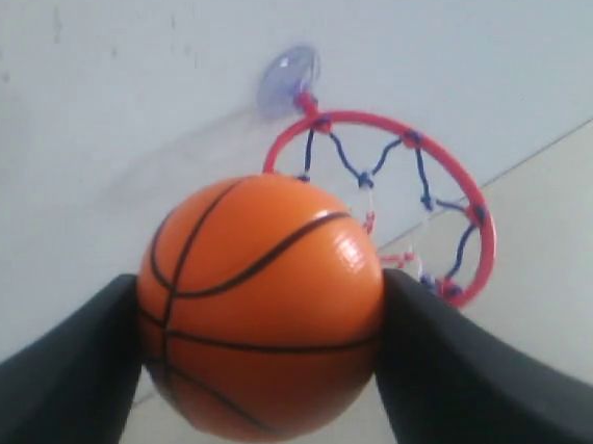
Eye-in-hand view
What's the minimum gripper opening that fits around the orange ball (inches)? The real-world width of the orange ball is close to 2.0 inches.
